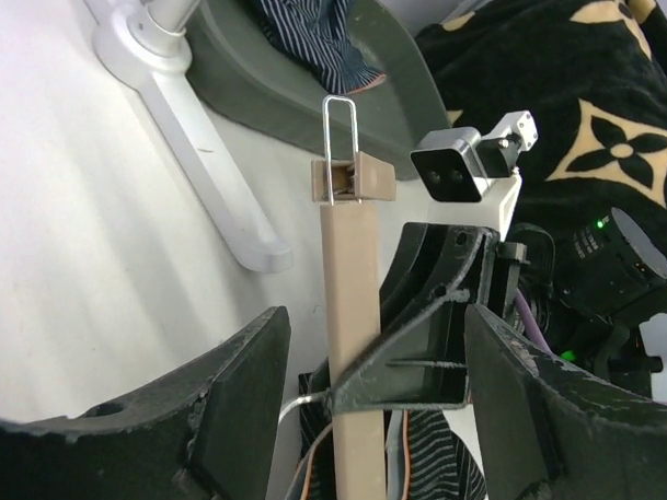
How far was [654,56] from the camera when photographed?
568mm

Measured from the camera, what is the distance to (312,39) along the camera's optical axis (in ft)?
1.637

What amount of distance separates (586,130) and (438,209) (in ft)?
1.126

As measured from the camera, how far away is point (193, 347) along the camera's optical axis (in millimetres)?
289

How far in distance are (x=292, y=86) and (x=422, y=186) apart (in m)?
0.208

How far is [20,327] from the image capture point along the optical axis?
0.772 ft

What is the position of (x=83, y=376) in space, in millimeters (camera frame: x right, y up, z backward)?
(-121, -62, -243)

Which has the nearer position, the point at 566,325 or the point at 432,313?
the point at 432,313

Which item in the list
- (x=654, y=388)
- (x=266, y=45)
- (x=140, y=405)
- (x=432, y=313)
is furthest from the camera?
(x=266, y=45)

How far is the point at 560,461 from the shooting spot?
0.220ft

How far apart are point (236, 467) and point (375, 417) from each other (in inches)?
6.24

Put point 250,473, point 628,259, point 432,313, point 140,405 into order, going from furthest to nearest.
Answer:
point 628,259
point 432,313
point 250,473
point 140,405

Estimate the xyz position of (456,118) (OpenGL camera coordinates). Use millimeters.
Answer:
(162, 173, -609)

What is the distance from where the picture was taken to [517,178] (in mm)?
282

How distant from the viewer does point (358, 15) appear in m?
0.607

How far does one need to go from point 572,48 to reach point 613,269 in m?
0.398

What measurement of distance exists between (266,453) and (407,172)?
447 mm

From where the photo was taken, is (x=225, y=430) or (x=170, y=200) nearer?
(x=225, y=430)

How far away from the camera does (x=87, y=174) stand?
29.4cm

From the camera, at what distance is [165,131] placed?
339 mm

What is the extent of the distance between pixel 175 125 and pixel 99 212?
0.273 ft

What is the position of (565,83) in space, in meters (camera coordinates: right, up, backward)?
(0.282, 0.203, -0.548)

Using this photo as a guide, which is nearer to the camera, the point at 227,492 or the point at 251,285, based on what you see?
the point at 227,492
